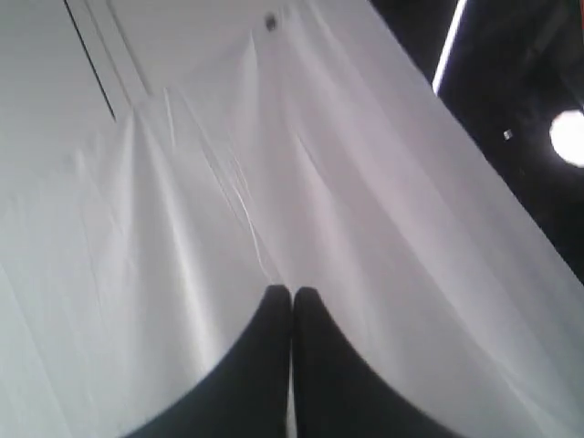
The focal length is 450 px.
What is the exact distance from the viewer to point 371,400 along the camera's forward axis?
2.71 inches

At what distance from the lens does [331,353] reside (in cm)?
8.3

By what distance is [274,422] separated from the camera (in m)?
0.062

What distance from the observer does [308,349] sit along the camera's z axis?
8.5 centimetres

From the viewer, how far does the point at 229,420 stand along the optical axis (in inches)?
2.40

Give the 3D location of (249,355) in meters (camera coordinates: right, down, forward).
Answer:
(-0.007, 0.028, 0.081)

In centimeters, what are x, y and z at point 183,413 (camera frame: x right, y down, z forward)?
(-1.5, 2.9, 6.2)

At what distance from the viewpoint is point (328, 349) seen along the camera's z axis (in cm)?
8.4

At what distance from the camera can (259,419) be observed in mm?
62

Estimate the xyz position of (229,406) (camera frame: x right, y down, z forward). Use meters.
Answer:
(-0.009, 0.030, 0.065)

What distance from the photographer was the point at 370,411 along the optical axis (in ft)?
0.215

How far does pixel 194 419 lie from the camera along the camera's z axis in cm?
6.1
